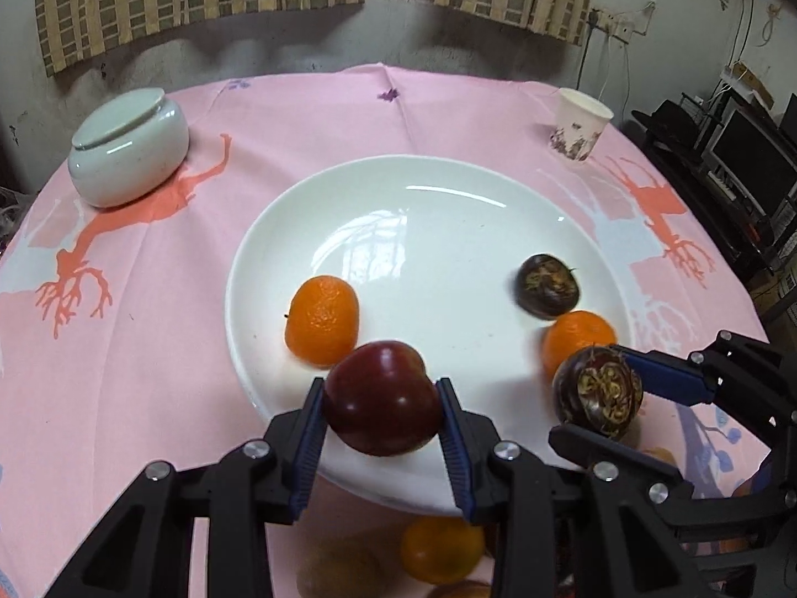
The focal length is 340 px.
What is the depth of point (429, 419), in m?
0.100
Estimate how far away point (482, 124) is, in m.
0.363
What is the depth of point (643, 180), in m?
0.347
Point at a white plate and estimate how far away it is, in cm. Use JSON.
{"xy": [436, 213], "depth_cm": 25.6}
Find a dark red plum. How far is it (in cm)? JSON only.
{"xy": [381, 407], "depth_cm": 9.7}
